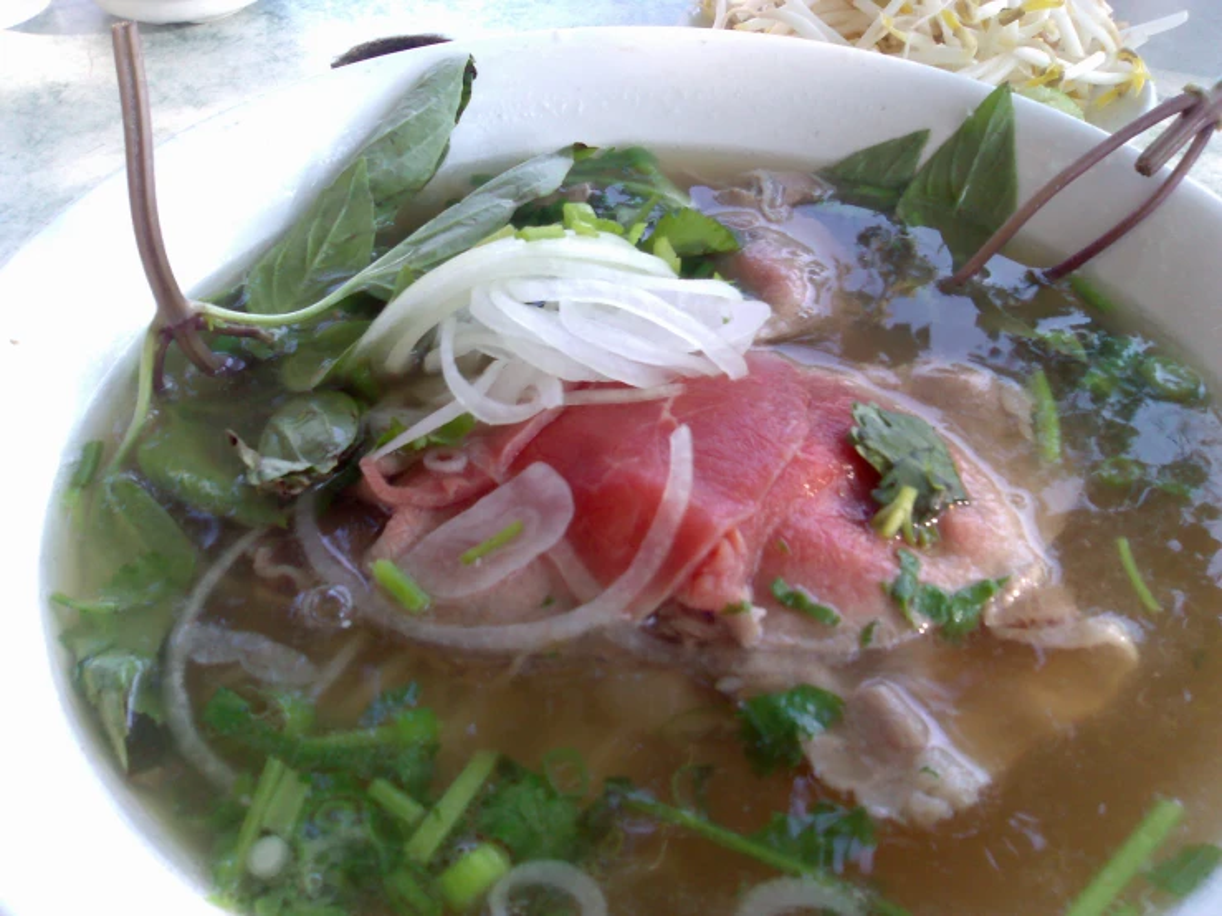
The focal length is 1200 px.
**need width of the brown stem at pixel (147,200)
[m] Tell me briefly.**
The brown stem at pixel (147,200): about 0.004 m.

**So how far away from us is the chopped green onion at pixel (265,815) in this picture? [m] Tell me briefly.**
0.178 m, roughly.

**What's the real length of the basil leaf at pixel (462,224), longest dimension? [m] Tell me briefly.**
I'd put the basil leaf at pixel (462,224) at 0.054 m.

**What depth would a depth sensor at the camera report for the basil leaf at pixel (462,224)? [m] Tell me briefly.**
I'd say 0.231 m.

